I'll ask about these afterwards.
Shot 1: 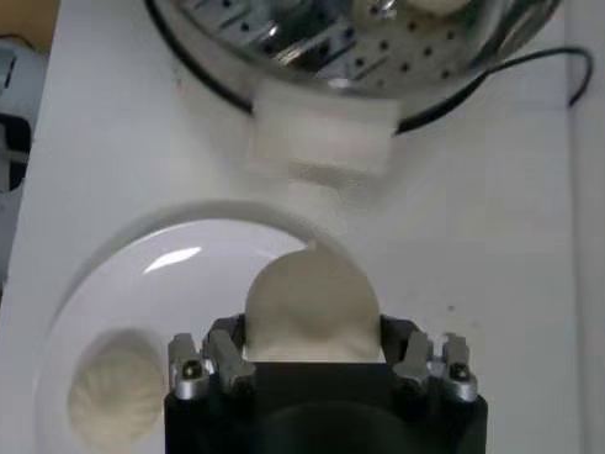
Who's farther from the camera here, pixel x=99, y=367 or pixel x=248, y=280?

Pixel x=248, y=280.

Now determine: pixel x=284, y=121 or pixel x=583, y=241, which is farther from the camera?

Pixel x=583, y=241.

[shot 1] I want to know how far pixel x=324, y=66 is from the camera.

301 millimetres.

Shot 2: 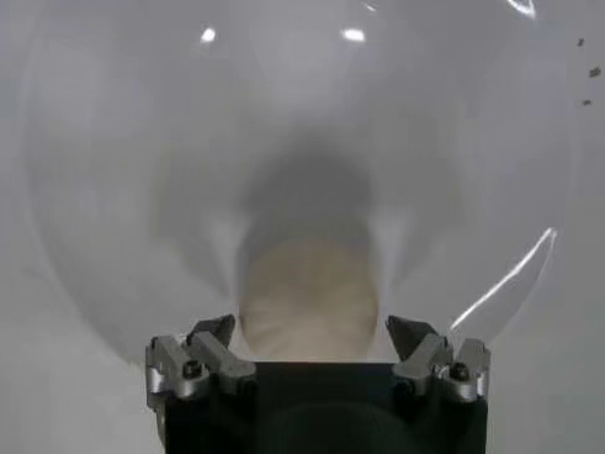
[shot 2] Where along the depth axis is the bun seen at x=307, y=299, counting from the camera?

256 millimetres.

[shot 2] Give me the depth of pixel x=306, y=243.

254 millimetres.

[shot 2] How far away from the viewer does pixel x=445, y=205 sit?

262 millimetres.

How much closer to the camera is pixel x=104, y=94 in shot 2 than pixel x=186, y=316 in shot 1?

155 millimetres.

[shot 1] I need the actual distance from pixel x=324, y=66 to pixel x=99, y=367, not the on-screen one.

305 millimetres.

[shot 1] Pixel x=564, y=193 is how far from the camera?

477 millimetres.

